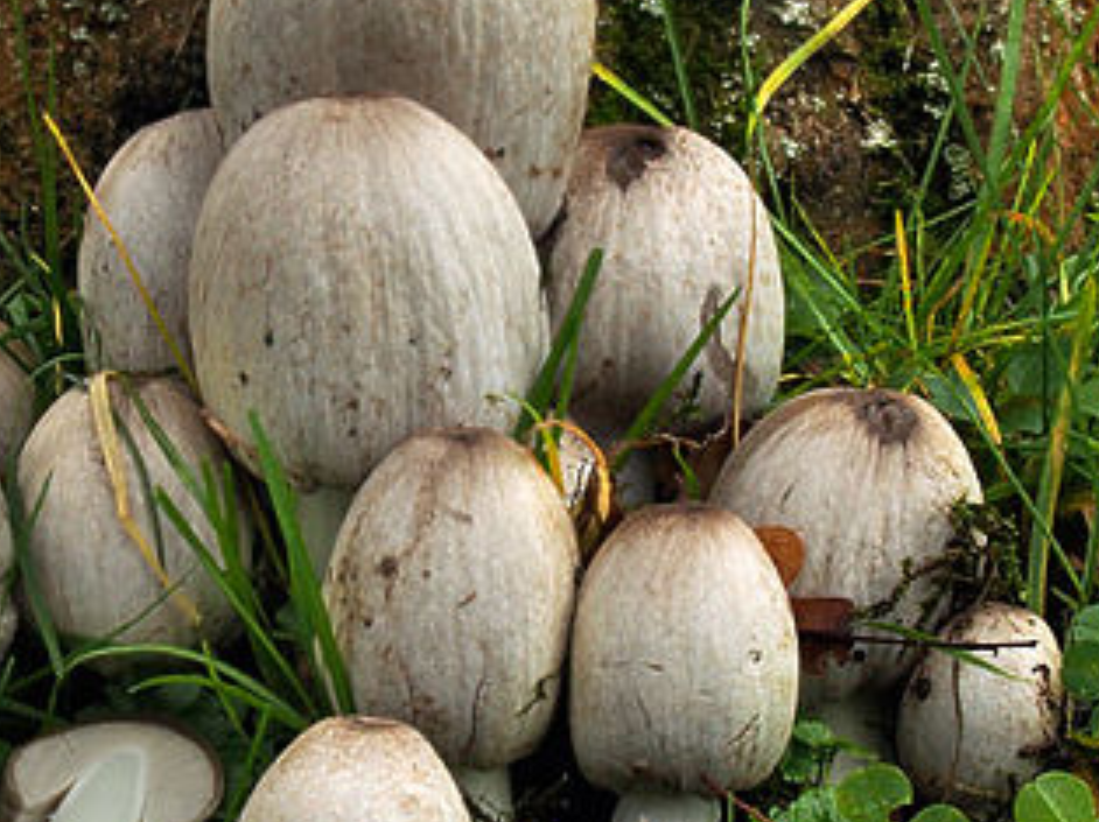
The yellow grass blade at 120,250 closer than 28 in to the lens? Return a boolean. true
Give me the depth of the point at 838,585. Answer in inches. roughly 19.6 in
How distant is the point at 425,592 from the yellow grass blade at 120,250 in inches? roughly 3.9 in
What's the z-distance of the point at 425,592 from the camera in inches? roughly 18.5 in
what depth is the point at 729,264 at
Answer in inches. roughly 20.5 in
